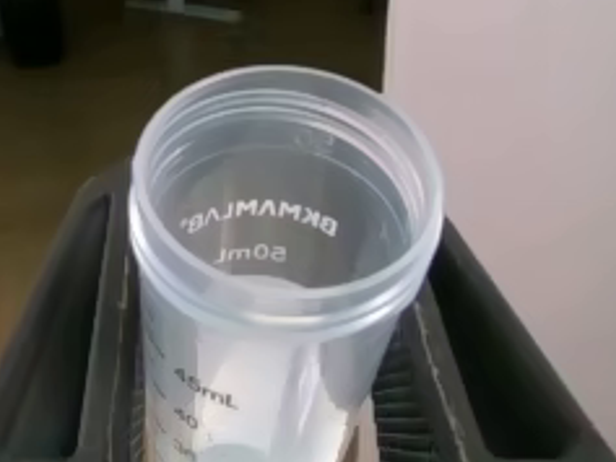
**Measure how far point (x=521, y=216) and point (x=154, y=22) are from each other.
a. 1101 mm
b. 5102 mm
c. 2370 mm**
c.

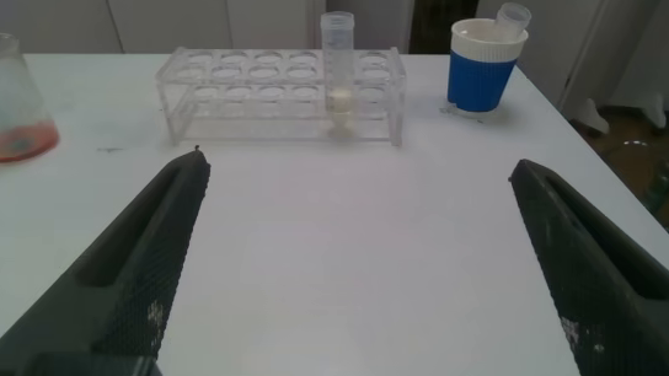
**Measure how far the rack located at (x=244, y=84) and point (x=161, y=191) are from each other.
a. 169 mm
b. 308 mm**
b.

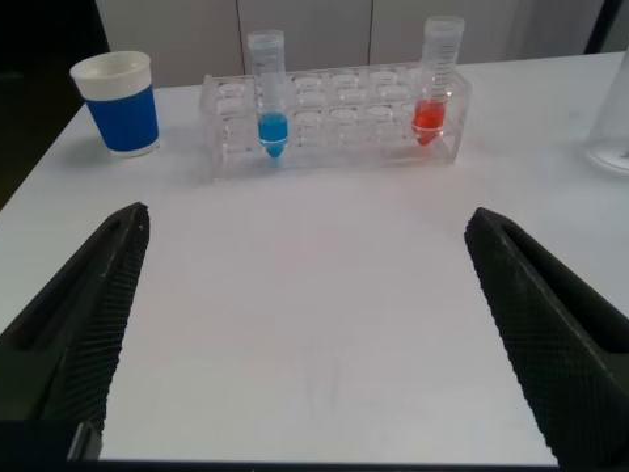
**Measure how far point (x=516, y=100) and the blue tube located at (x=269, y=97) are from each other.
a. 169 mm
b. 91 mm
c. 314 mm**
c.

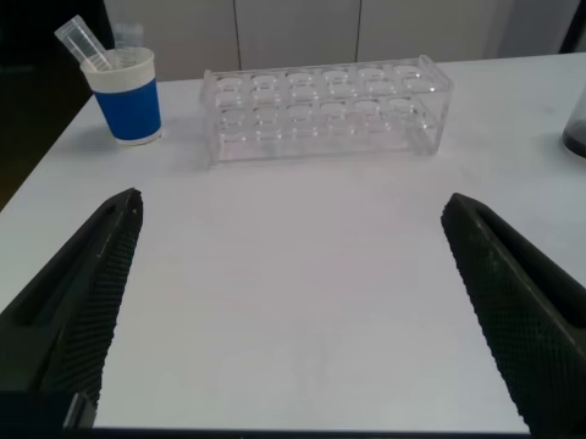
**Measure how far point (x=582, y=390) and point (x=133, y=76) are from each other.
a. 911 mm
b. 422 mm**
b.

